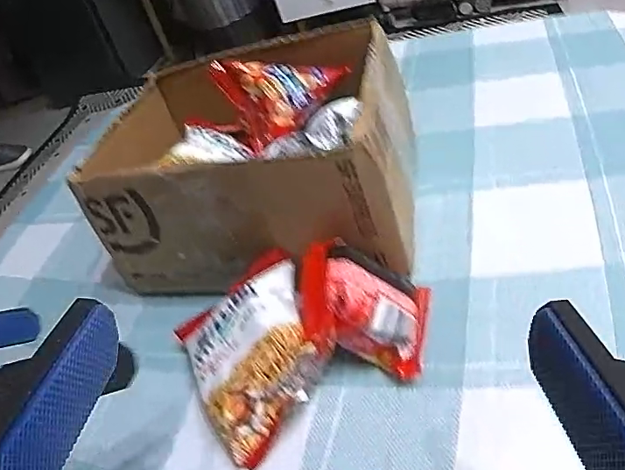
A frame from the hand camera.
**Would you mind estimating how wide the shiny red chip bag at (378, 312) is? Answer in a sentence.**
Edge to edge, the shiny red chip bag at (378, 312) spans 5.0cm.

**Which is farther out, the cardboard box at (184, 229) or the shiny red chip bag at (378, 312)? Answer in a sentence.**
Checking the cardboard box at (184, 229) against the shiny red chip bag at (378, 312), the farther from the camera turns out to be the cardboard box.

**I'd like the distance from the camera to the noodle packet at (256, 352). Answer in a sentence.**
The distance from the camera to the noodle packet at (256, 352) is 26.9cm.

